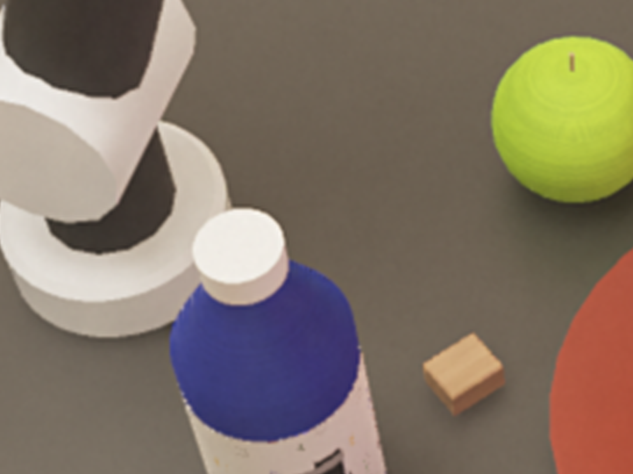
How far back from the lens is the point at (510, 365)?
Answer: 88.5 cm
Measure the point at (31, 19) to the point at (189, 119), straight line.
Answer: 21.0 cm
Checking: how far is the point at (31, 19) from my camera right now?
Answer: 78.5 cm
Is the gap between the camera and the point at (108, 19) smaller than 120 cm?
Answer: yes
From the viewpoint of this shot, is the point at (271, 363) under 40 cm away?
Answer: no
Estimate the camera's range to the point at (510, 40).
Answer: 99.3 cm
